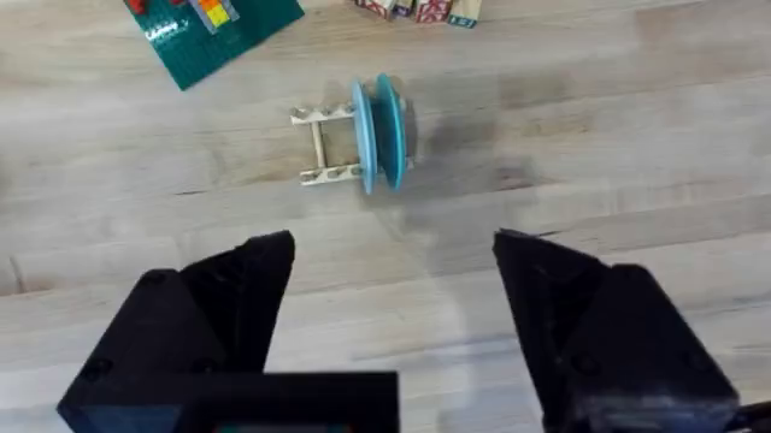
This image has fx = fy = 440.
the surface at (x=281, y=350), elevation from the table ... 0.000 m.
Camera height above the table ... 0.504 m.
